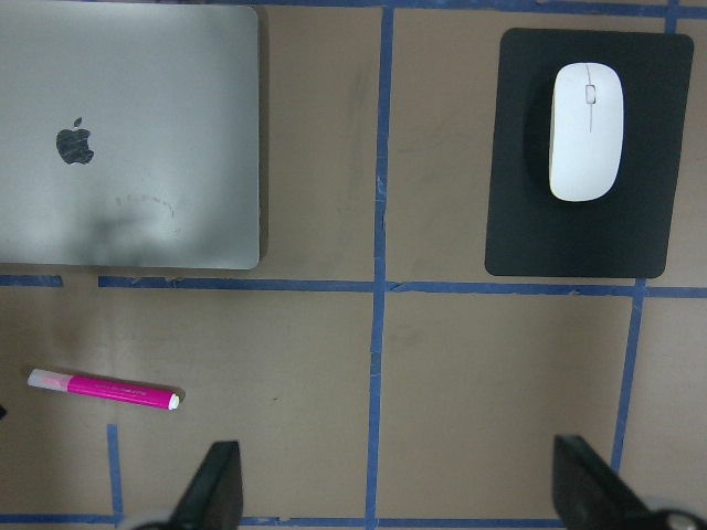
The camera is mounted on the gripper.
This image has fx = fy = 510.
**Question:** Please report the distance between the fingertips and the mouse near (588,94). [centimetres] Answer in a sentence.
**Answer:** The gap between the jaw tips and the mouse near (588,94) is about 35.9 centimetres.

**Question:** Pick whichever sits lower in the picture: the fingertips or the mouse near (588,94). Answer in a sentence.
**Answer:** The fingertips are lower in the picture.

